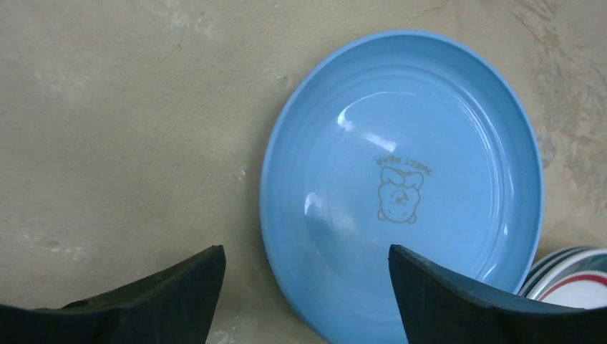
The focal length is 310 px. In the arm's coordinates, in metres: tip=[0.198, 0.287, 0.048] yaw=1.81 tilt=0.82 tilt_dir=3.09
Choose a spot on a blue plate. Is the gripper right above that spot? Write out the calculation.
Blue plate: pixel (403, 161)
Where the gripper would land: (289, 243)
Error right in the image ~ 0.082 m
Error up in the image ~ 0.048 m
Image right, in the arm's axes = (cos(yaw), sin(yaw)) = (cos(1.81), sin(1.81)) = (-0.237, 0.972)
Image up, in the arm's axes = (-sin(yaw), cos(yaw)) = (-0.972, -0.237)
Move = error right * image right + error up * image up = 0.082 * (-0.237, 0.972) + 0.048 * (-0.972, -0.237) = (-0.066, 0.068) m
New position = tip + move = (0.198, 0.287) + (-0.066, 0.068) = (0.132, 0.355) m
Length of the move = sqrt((-0.066)**2 + 0.068**2) = 0.095 m
Lined up (within 0.02 m)? 0.095 >= 0.02, so no
